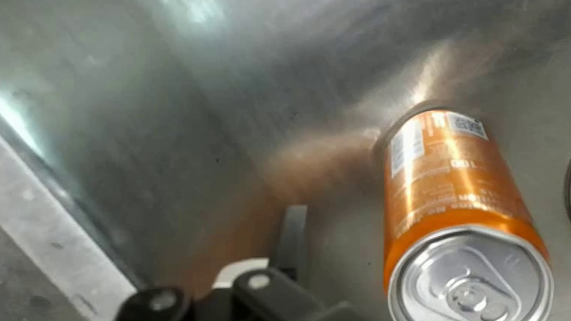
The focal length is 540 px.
The distance from the camera to the point at x=389, y=164 minus the distance to the point at x=91, y=241 comes out to 0.076 m.
The picture puts the orange-red can near x=445, y=188 at a depth of 0.187 m.
The distance between the lens and the point at x=443, y=142 is 0.219 m.
The distance between the lens and the point at x=521, y=104 is 0.248 m.
